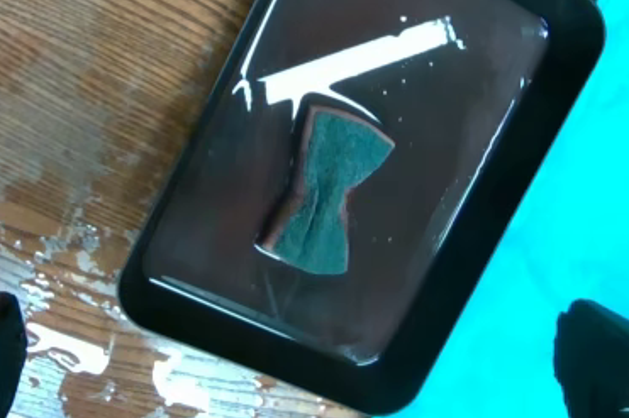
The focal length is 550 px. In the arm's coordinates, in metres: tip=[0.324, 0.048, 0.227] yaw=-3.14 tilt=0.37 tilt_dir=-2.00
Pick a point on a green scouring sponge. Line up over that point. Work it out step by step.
Green scouring sponge: pixel (348, 146)
Spot straight below the gripper: (226, 139)
Error right in the image ≈ 0.066 m
Error up in the image ≈ -0.001 m
Image right, in the arm's axes = (cos(yaw), sin(yaw)) = (cos(-3.14), sin(-3.14)) = (-1.000, -0.002)
Image up, in the arm's axes = (-sin(yaw), cos(yaw)) = (0.002, -1.000)
Move = error right · image right + error up · image up = 0.066 · (-1.000, -0.002) + (-0.001) · (0.002, -1.000) = (-0.066, 0.001) m
Target = tip + move = (0.324, 0.048) + (-0.066, 0.001) = (0.258, 0.049) m
Length of the move = √((-0.066)² + 0.001²) = 0.066 m
Already lined up (within 0.02 m)? 0.066 ≥ 0.02, so no
